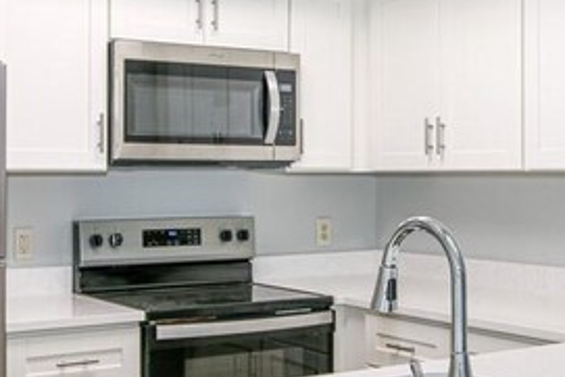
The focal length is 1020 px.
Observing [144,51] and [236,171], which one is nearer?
[144,51]

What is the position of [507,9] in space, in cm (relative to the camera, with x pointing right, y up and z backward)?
(73, 58, -328)

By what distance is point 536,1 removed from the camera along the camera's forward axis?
125 inches

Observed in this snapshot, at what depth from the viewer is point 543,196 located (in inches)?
142

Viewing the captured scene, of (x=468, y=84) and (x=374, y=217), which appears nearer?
(x=468, y=84)

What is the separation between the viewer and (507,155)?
3.28 meters

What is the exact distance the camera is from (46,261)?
11.7 feet

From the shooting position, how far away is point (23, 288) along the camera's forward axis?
350cm

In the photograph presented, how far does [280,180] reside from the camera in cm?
410

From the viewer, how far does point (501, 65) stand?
3299 millimetres

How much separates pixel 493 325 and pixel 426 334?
32cm

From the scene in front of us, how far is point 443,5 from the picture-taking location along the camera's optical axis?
11.6 ft

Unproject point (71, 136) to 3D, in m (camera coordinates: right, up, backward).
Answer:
(-0.67, 0.17, -3.24)

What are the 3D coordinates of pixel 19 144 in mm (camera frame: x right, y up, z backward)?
(-816, 136, -3144)

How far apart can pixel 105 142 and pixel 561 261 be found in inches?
63.5

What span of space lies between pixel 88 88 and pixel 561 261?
172 cm

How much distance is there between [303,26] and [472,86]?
0.69m

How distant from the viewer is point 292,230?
4135 mm

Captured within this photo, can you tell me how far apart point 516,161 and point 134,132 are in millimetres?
1235

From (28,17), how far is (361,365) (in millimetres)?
1615
